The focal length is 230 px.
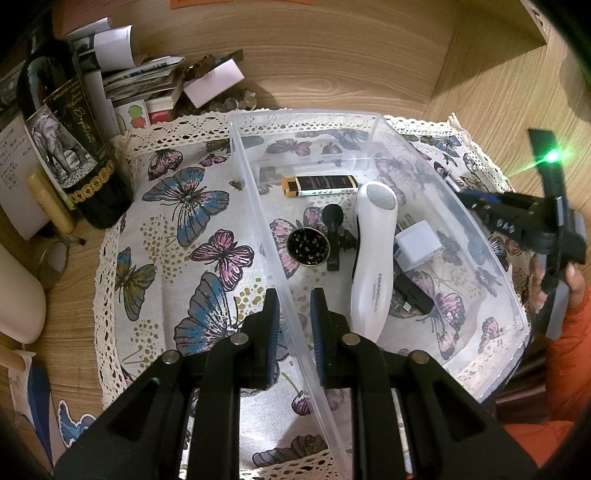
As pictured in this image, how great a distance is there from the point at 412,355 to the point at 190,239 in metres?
0.181

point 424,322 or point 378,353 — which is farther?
point 424,322

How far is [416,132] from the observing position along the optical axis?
0.350 metres

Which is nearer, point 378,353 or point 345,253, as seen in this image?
point 378,353

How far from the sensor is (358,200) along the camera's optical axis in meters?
0.191

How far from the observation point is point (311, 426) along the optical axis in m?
0.111

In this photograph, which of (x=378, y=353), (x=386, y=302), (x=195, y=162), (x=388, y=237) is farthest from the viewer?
(x=195, y=162)

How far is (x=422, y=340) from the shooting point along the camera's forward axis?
153 mm

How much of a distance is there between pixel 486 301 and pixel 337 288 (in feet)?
0.583

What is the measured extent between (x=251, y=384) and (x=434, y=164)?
1.262ft

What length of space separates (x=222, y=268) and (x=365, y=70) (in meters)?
0.405

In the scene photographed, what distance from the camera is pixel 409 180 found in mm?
195

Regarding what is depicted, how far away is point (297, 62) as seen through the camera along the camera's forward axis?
0.281 meters

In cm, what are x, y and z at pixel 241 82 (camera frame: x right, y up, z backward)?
(-8.3, 24.0, -28.3)

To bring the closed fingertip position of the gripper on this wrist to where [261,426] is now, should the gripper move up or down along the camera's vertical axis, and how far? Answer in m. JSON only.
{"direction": "down", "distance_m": 0.086}

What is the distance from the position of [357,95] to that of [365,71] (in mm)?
54

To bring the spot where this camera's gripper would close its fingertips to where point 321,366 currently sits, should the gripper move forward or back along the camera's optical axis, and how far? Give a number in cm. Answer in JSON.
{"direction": "back", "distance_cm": 6.0}

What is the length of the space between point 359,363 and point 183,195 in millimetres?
213

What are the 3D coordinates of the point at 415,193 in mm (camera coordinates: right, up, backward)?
(114, 43, -191)

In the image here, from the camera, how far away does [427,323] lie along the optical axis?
0.161 metres

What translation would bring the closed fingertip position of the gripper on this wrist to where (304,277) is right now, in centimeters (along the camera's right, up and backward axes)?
(0.7, 0.5, -4.5)

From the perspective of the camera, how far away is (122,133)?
0.179 meters

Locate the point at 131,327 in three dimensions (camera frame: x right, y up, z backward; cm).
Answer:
(-12.6, -6.8, -13.1)

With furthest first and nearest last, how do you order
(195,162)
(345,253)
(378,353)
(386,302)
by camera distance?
(195,162), (345,253), (386,302), (378,353)

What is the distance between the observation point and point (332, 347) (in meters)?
0.075

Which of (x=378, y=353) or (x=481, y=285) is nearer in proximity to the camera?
(x=378, y=353)

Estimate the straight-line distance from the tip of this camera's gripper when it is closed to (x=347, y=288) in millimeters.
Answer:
60
